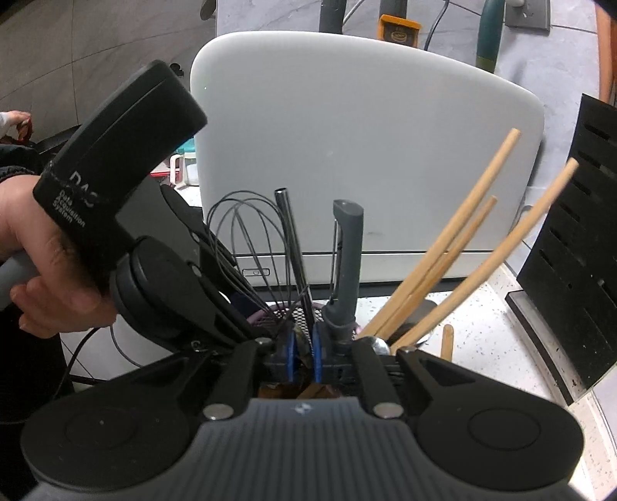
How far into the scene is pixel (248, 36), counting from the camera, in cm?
17.4 cm
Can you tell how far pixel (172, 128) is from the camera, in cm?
8.8 cm
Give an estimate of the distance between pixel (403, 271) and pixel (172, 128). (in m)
0.311 m
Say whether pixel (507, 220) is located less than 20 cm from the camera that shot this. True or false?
false
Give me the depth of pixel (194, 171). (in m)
0.576 m
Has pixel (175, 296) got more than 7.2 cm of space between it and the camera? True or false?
true
